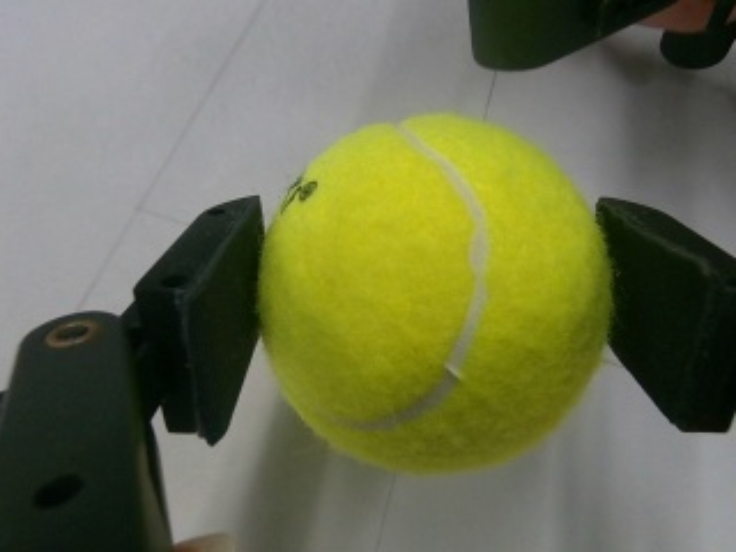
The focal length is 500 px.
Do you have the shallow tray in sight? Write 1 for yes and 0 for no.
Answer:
0
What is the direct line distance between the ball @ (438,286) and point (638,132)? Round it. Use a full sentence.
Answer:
The 3D distance between the ball @ (438,286) and point (638,132) comes to 16 cm.
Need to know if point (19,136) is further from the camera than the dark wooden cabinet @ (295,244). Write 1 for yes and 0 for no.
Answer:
I can't find the dark wooden cabinet in this picture.
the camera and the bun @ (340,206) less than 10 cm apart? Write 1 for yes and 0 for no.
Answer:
I'd need a view that shows the bun, and this one doesn't.
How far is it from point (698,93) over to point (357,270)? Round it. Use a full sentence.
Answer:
The segment joining point (698,93) and point (357,270) has a length of 21 cm.
